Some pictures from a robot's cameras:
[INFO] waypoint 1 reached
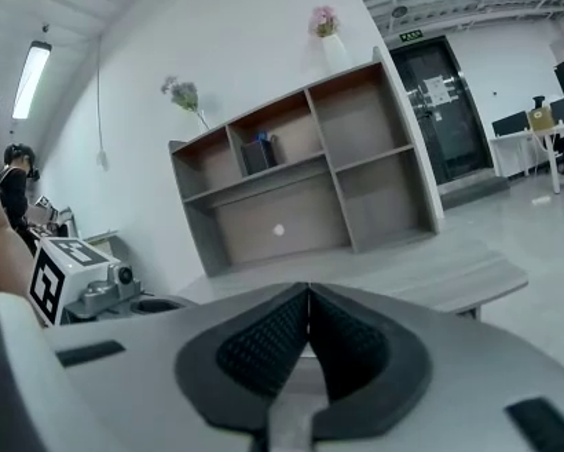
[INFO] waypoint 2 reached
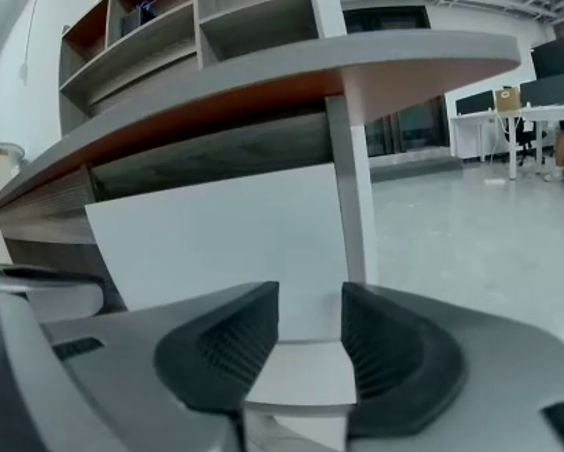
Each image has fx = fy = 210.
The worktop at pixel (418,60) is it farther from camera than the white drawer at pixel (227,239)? No.
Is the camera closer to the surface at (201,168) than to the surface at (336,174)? No.
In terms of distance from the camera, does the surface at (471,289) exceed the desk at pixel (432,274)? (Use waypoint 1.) No.
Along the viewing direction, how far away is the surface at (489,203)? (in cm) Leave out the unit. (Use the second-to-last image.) 192.1
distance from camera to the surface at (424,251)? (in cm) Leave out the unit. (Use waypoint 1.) 46.2
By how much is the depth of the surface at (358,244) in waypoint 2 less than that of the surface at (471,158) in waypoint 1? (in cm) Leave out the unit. 215.7
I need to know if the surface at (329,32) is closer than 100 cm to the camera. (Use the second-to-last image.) Yes.
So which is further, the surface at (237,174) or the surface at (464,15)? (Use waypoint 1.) surface at (464,15)
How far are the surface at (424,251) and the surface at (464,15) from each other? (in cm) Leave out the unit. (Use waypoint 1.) 384.8
